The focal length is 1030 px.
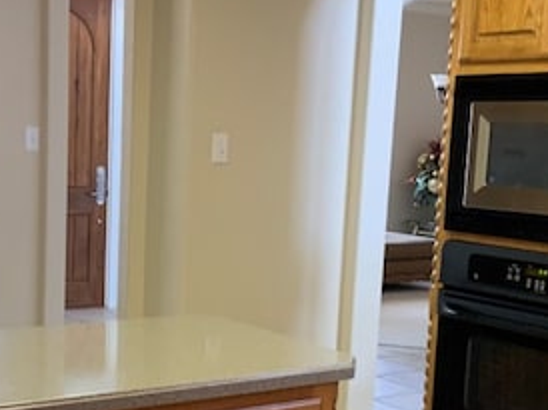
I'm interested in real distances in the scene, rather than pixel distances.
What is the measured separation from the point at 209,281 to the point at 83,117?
137 inches

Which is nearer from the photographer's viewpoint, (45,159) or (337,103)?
(337,103)

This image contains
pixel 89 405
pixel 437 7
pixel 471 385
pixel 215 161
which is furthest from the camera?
pixel 437 7

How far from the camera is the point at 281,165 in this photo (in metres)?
4.33

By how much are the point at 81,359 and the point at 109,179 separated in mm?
5493

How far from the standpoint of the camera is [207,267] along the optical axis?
4150 mm

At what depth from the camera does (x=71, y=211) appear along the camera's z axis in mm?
7344

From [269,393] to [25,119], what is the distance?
3.62 metres

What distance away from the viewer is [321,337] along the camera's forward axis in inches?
178

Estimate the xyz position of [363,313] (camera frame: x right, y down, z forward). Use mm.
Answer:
(393, 481, 4603)

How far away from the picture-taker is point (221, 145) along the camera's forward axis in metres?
4.14

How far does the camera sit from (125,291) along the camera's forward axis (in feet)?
14.1

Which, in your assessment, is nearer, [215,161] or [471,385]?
[471,385]

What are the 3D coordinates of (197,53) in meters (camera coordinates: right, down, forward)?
(-0.30, -0.58, 4.05)

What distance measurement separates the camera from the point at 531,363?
2915mm

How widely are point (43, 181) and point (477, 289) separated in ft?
9.90

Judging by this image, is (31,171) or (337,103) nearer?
(337,103)

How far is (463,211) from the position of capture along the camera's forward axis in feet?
10.2

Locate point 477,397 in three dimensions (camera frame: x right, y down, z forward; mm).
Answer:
(601, 571, 3081)

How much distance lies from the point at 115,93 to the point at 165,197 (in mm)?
3394

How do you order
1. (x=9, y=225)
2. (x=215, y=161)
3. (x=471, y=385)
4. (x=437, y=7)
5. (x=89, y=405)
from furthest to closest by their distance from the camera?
(x=437, y=7) → (x=9, y=225) → (x=215, y=161) → (x=471, y=385) → (x=89, y=405)

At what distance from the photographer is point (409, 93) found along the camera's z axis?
10.8 meters

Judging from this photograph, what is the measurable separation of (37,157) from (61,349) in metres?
3.40
